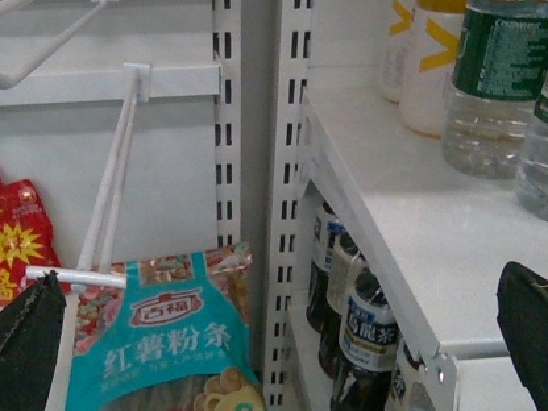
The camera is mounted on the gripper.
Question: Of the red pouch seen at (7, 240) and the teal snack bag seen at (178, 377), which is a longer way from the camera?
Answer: red pouch

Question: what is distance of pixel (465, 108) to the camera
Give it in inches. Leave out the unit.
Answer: 14.9

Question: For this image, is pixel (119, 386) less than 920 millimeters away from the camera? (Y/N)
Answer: Y

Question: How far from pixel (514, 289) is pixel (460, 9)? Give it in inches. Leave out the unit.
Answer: 13.3

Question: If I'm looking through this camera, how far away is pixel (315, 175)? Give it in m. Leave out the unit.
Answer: 0.512

